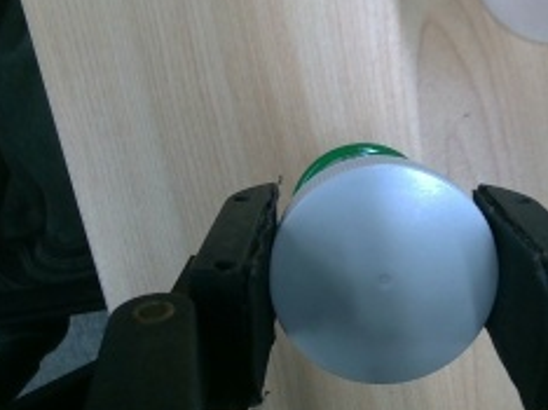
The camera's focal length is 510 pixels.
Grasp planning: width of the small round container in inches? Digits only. 1.6
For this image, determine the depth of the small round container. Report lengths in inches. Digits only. 3.4
